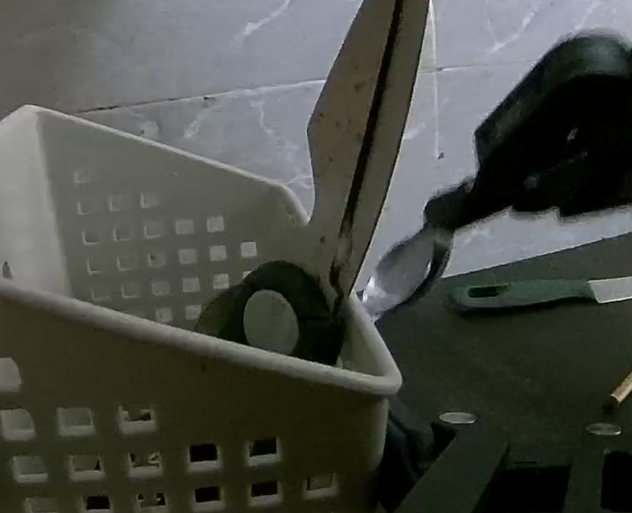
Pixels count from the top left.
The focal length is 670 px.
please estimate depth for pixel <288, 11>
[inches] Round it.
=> 14 inches
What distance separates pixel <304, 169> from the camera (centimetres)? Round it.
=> 41 centimetres
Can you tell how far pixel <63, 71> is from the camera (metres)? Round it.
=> 0.34 metres
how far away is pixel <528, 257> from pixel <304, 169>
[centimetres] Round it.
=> 19 centimetres
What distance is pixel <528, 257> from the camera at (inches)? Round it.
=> 19 inches
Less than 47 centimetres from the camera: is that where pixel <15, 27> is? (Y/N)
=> Y
